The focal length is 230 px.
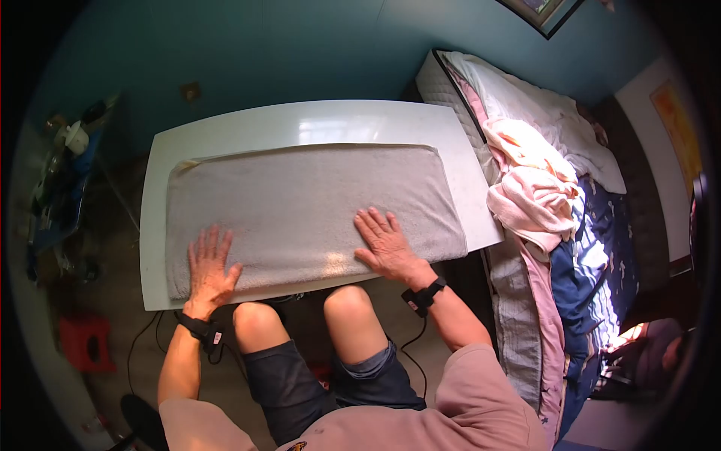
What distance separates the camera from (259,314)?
383mm

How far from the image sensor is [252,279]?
40.5 centimetres

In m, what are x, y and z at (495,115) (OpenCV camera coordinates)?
(0.433, -0.354, 0.557)

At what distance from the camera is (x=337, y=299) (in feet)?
1.413

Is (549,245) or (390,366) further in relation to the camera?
(549,245)

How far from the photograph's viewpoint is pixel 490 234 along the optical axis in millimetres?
568

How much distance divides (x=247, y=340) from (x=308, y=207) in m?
0.293

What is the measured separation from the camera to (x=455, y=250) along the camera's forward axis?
1.678ft

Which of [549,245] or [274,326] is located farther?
[549,245]

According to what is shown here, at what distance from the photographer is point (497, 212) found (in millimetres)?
553

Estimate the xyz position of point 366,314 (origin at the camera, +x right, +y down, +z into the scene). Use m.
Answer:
(0.019, 0.162, 0.419)

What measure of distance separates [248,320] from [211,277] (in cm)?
10.7

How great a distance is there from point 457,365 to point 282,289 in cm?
34.1

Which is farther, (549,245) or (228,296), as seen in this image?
(549,245)

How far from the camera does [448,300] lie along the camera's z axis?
0.388 m

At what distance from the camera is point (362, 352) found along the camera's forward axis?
0.404 meters

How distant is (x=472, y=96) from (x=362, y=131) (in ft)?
3.299

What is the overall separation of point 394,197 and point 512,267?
16.19 inches

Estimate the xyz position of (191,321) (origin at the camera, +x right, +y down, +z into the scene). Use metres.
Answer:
(-0.284, 0.158, 0.298)

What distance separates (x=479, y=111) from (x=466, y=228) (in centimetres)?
38.9

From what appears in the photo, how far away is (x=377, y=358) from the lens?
0.403 m
